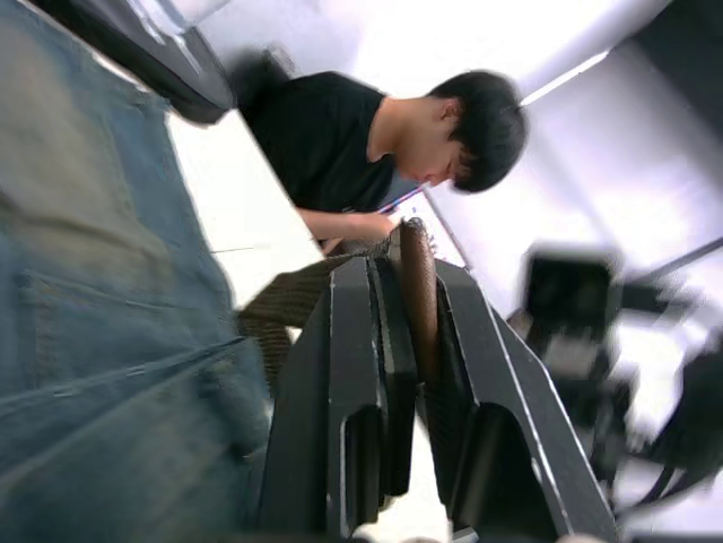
Input: Report the depth value at the black shirt at column 340, row 148. Answer in mm.
Output: From the lens, the black shirt at column 340, row 148 is about 938 mm away.
Input: Compute the depth of the brown strap at column 417, row 307 in camera coordinates. Answer in mm.
Output: The camera is separated from the brown strap at column 417, row 307 by 70 mm.
Input: Q: distance between the brown strap at column 417, row 307 and pixel column 182, row 490 in mm?
Output: A string stretched from the brown strap at column 417, row 307 to pixel column 182, row 490 would measure 145 mm.
Input: Is pixel column 436, row 351 nearer the camera than pixel column 35, row 173 is?
Output: Yep.
